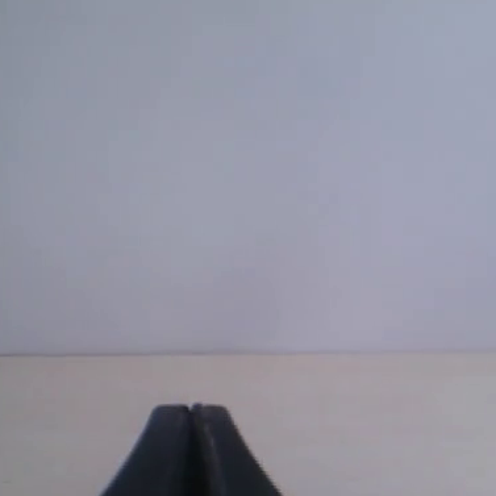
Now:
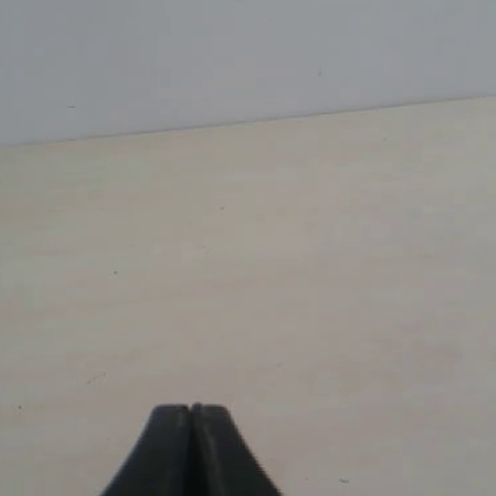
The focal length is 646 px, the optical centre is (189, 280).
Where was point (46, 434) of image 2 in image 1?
out of view
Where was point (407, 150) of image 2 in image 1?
hidden
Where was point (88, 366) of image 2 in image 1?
out of view
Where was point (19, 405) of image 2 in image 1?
out of view
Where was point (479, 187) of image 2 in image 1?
hidden
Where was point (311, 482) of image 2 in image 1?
out of view
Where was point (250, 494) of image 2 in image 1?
on the gripper
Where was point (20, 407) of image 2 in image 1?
out of view
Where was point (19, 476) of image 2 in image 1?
out of view
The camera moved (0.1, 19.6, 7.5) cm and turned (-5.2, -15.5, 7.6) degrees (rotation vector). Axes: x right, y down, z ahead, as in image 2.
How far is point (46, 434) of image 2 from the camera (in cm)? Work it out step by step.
Same point in image 1: out of view, so can't triangulate
Depth by eye ≈ 34.2 cm
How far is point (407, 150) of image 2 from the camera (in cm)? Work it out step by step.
Same point in image 1: hidden, so can't triangulate
Depth by eye ≈ 58.2 cm
